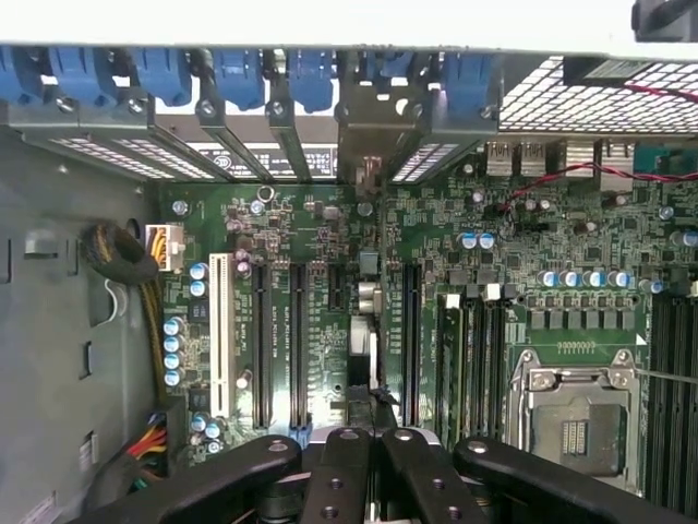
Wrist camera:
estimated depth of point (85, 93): 0.113 meters
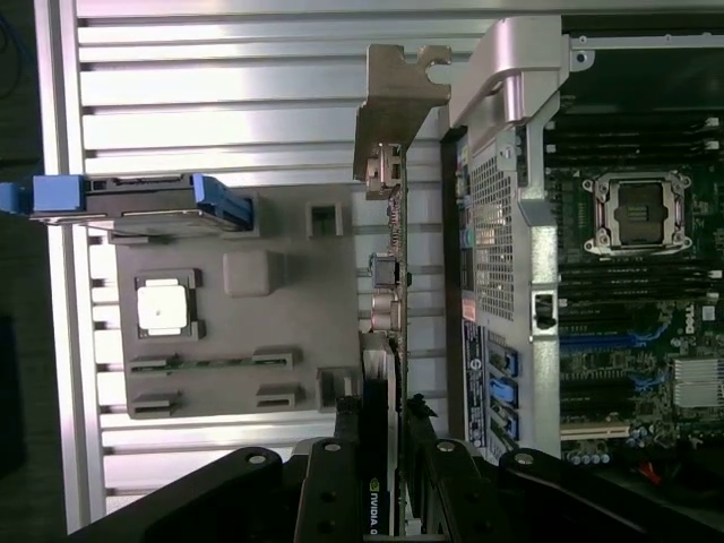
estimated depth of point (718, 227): 0.410 meters
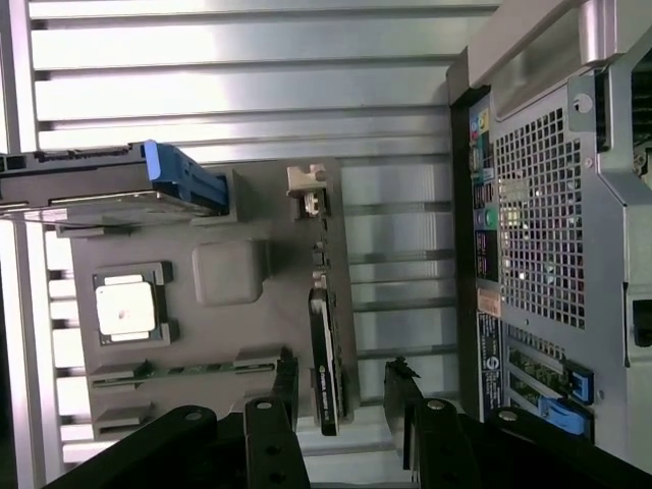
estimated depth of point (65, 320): 0.328 meters
